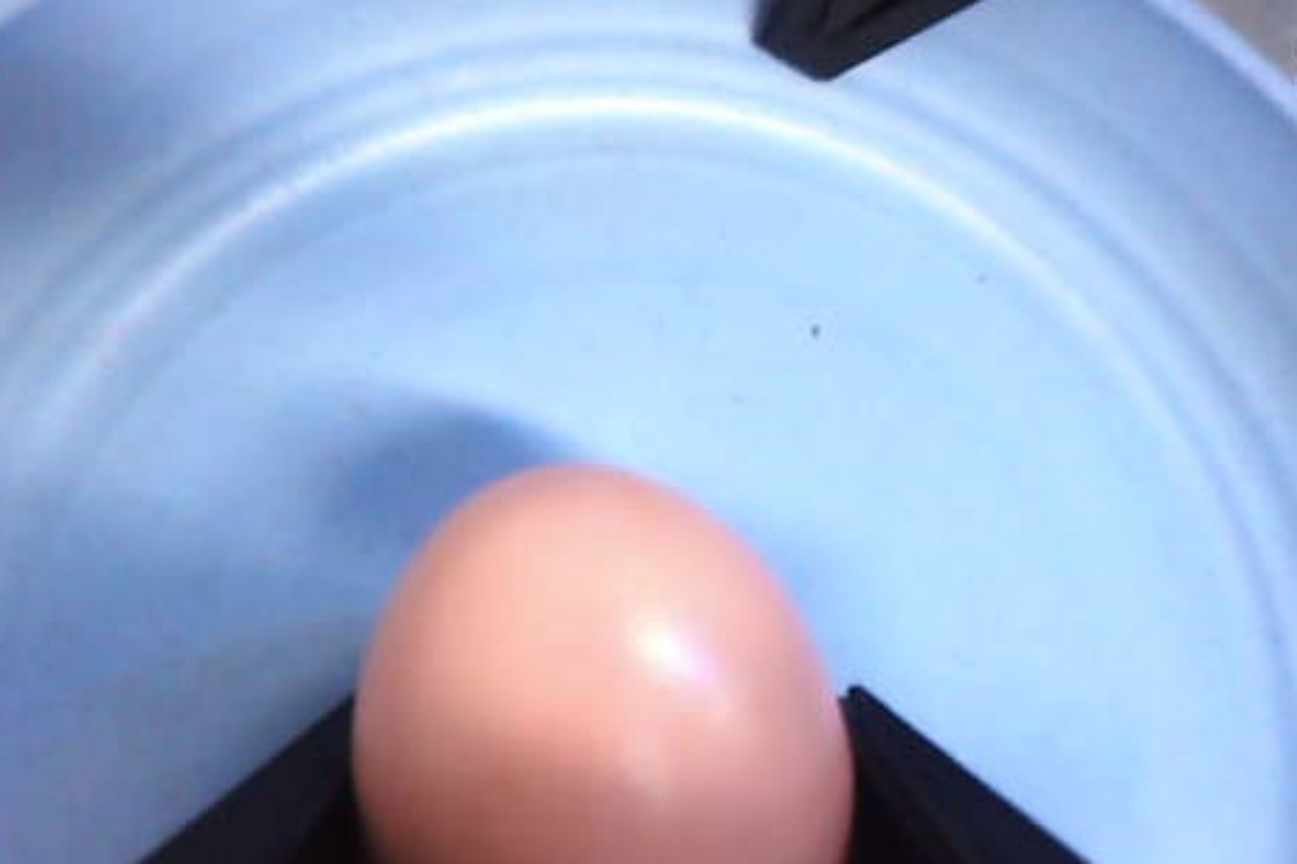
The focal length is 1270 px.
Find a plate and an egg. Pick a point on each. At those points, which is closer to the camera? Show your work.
Plate: at (375, 178), depth: about 17.0 cm
Egg: at (606, 769), depth: about 9.3 cm
Compare the depths: 9.3 < 17.0
Answer: egg
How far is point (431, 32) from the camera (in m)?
0.166
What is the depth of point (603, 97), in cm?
17.3
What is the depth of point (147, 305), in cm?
16.2
